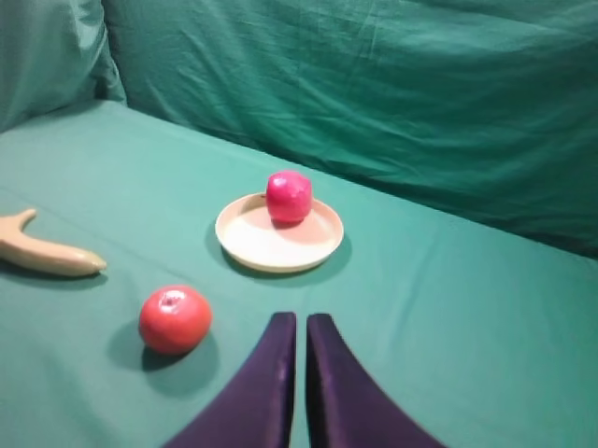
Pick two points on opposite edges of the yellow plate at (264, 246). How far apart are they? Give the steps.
True size ≈ 17.9 cm
Opposite edges: (216, 227), (341, 240)
Apparent size = √((341 − 216)² + (240 − 227)²) = 126 px
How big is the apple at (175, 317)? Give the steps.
True size ≈ 7.2 cm
Opposite edges: (148, 345), (199, 294)
Apparent size = √((199 − 148)² + (345 − 294)²) = 72 px
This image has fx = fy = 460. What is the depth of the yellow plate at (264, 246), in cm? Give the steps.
Depth = focal length × true size / apparent size = 460 × 17.9 / 126 = 65.3 cm
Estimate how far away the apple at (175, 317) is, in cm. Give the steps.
Depth = focal length × true size / apparent size = 460 × 7.2 / 72 = 46.0 cm
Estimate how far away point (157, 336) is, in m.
0.467
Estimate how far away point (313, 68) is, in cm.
78.3
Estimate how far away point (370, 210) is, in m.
0.746
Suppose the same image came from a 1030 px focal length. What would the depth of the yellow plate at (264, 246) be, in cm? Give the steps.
Depth = focal length × true size / apparent size = 1030 × 17.9 / 126 = 146.3 cm
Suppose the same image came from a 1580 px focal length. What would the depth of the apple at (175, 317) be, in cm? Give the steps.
Depth = focal length × true size / apparent size = 1580 × 7.2 / 72 = 158.0 cm
